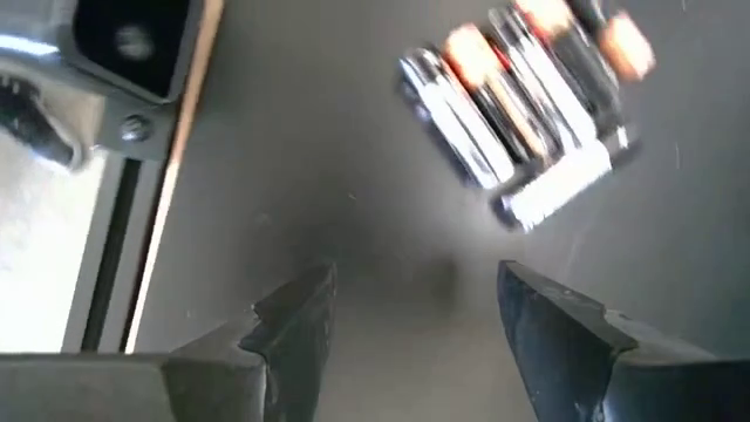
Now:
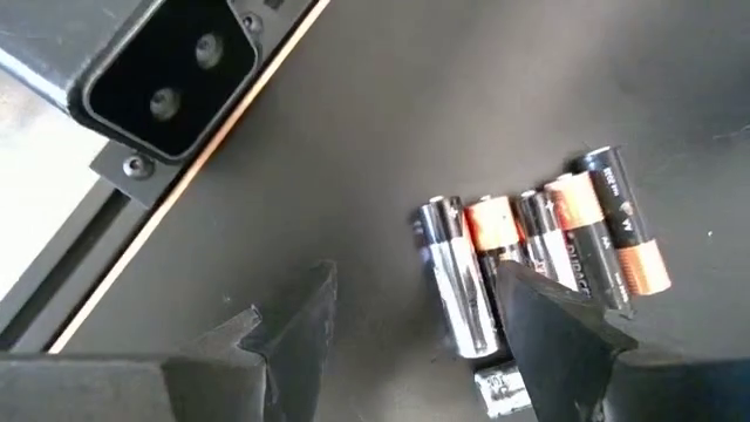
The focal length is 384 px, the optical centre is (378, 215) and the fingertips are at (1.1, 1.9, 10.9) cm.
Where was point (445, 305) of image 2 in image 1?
[457, 151]
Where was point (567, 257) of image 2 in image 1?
[553, 65]
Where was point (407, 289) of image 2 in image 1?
[425, 167]
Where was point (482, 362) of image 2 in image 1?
[503, 189]
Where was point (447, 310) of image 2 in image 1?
[461, 156]
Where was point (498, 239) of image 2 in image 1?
[483, 71]
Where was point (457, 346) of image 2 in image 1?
[478, 183]
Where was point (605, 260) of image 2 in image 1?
[591, 60]
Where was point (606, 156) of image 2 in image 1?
out of view
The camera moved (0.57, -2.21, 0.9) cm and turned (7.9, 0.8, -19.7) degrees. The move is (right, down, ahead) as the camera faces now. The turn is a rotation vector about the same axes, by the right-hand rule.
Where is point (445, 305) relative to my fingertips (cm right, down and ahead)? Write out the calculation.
Match in image 1: (457, 151)
Lens distortion: small
Without the rotation = (457, 151) rotated by (-7.9, -0.8, 19.7) degrees = (459, 233)
Disparity in y = 233 - 305 = -72 px
Pixels from centre = 233 - 215 = 18 px
Depth = (focal length × move down - pixels from centre × move ahead) / disparity = (384 × (-2.21) - 18 × 0.9) / (-72) = (-848.64 - 16.2) / (-72) = -864.84 / (-72) = 12.0 cm
Right of the camera = (x - centre x) × depth / focal length = (445 - 378) × 12.0 / 384 = 2.1 cm
Down from the camera = (y - centre y) × depth / focal length = (305 - 215) × 12.0 / 384 = 2.8 cm
Offset = (right, down, depth) - fingertips = (2.1, 2.8, 12.0) - (1.1, 1.9, 10.9) = (1.0, 0.9, 1.1) cm
Between the fingers? maybe
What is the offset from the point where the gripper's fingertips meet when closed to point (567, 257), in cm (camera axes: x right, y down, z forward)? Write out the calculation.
Match in image 1: (553, 65)
Lens distortion: small
Without the rotation = (553, 65) rotated by (-7.9, -0.8, 19.7) degrees = (571, 186)
Disparity in y = 186 - 257 = -71 px
Pixels from centre = 186 - 215 = -29 px
Depth = (focal length × move down - pixels from centre × move ahead) / disparity = (384 × (-2.21) - (-29) × 0.9) / (-71) = (-848.64 - (-26.1)) / (-71) = -822.54 / (-71) = 11.6 cm
Right of the camera = (x - centre x) × depth / focal length = (567 - 378) × 11.6 / 384 = 5.7 cm
Down from the camera = (y - centre y) × depth / focal length = (257 - 215) × 11.6 / 384 = 1.3 cm
Offset = (right, down, depth) - fingertips = (5.7, 1.3, 11.6) - (1.1, 1.9, 10.9) = (4.6, -0.6, 0.7) cm
Between the fingers? maybe
